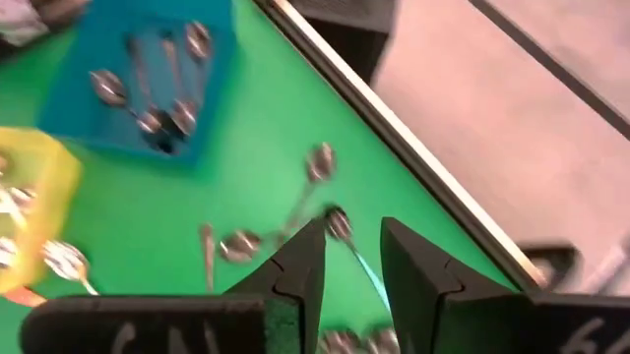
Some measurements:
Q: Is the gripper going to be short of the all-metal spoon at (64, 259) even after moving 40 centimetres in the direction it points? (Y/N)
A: N
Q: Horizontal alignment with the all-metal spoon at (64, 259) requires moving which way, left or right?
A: left
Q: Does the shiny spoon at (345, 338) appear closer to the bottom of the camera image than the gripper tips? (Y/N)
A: Y
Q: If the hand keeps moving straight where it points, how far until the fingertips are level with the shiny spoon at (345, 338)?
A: 212 millimetres
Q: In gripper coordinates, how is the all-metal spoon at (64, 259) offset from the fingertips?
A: left: 323 millimetres, down: 175 millimetres, forward: 233 millimetres
